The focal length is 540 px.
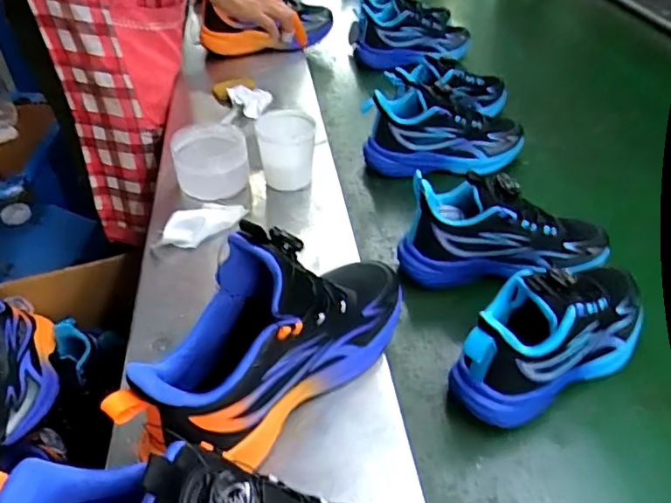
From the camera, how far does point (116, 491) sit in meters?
0.324

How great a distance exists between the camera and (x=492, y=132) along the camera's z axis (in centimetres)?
73.9

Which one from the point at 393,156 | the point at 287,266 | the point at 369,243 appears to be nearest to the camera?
the point at 287,266

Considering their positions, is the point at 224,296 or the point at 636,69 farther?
the point at 636,69

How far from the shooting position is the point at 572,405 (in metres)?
0.478

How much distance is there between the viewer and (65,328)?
0.805 m

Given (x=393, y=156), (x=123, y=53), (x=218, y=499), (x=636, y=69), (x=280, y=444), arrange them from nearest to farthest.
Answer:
(x=218, y=499), (x=280, y=444), (x=393, y=156), (x=123, y=53), (x=636, y=69)

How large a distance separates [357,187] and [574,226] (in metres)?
0.280

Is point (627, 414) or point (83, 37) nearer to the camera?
point (627, 414)

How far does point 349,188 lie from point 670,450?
0.456 meters

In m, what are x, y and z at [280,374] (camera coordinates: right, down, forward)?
(-0.039, 0.089, 0.392)

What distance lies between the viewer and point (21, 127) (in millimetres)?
1131

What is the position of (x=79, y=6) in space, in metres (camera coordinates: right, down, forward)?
(-0.357, -0.343, 0.759)

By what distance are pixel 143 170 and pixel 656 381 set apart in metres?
0.796

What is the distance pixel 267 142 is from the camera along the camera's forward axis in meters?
0.649

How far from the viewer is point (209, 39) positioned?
102.5 centimetres

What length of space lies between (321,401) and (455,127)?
420mm

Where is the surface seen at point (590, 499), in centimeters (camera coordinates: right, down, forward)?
(19.8, 19.3, 42.2)

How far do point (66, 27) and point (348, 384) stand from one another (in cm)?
65.0

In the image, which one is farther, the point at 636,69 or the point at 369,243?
the point at 636,69

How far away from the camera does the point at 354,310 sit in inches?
18.06

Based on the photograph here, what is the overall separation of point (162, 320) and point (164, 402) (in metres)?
0.225

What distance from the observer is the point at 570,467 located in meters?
0.438
